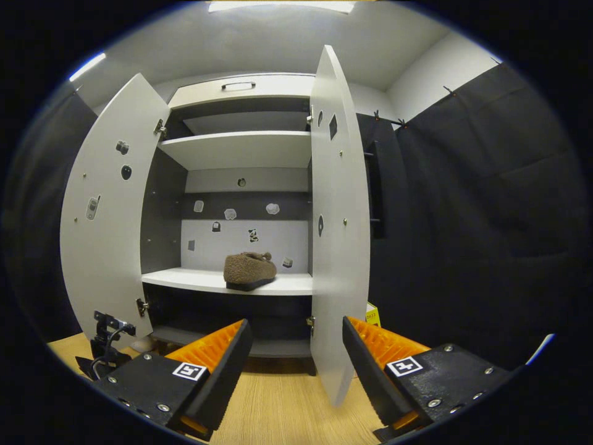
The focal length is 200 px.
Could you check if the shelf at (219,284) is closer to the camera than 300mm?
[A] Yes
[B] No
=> [B] No
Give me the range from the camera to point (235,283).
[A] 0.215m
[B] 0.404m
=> [B] 0.404m
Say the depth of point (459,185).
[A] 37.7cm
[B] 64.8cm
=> [B] 64.8cm
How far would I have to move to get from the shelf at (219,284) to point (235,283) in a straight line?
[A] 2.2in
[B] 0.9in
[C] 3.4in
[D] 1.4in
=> [C] 3.4in
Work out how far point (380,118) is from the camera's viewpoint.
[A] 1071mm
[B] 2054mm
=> [A] 1071mm
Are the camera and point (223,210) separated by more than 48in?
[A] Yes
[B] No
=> [B] No
